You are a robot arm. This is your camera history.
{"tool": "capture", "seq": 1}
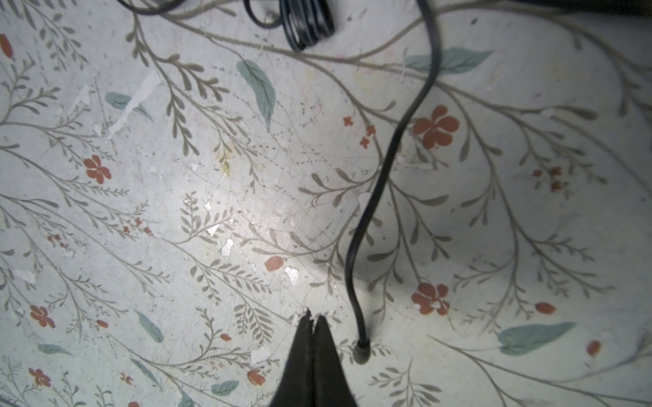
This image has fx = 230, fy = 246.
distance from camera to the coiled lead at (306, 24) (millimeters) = 78
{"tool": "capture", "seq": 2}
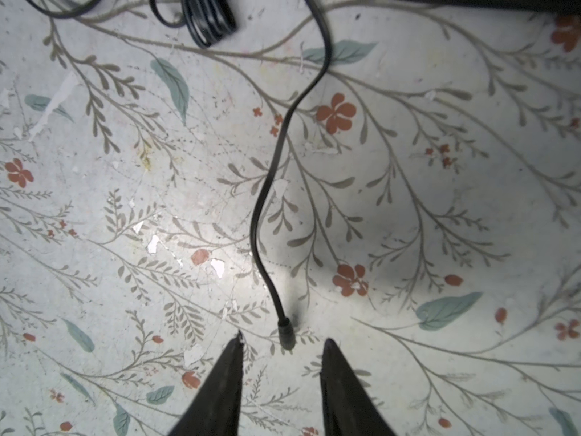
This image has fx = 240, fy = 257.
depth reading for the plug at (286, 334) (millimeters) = 129
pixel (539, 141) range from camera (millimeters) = 105
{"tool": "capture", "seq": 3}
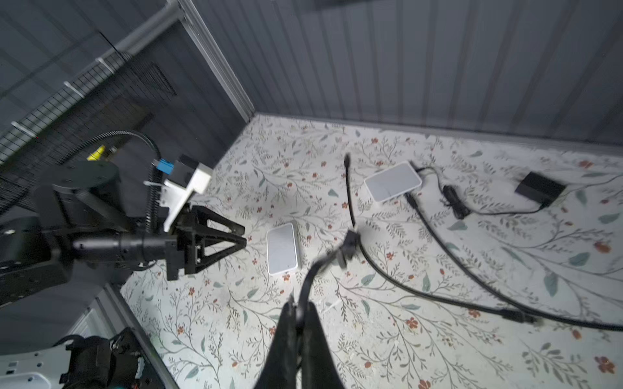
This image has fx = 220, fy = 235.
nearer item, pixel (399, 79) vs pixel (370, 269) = pixel (370, 269)
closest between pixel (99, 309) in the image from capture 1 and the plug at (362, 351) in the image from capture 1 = plug at (362, 351) in the image from capture 1
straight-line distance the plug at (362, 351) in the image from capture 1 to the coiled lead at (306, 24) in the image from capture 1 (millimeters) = 144
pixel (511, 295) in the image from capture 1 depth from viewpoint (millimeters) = 106
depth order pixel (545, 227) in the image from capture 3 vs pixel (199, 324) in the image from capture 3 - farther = pixel (199, 324) in the image from capture 3
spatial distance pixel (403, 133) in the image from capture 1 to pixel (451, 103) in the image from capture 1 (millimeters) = 19
